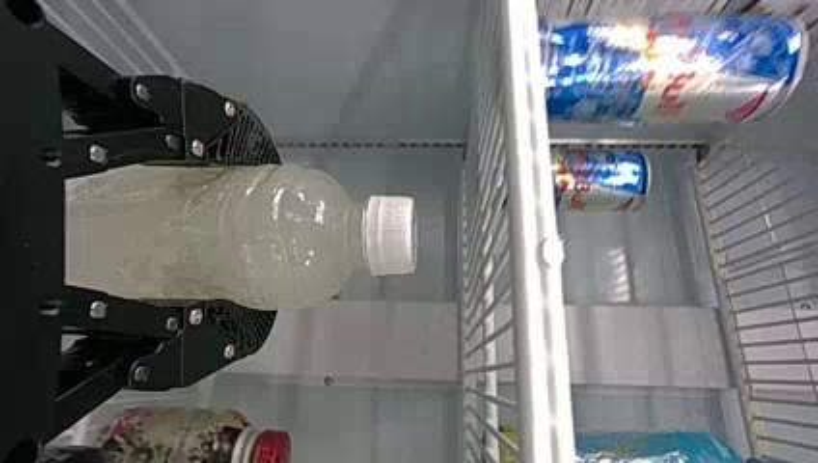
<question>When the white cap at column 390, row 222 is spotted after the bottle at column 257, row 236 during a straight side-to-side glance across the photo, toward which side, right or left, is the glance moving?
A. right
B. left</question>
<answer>A.</answer>
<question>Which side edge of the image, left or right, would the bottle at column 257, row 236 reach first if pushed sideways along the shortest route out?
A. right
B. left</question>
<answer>B.</answer>
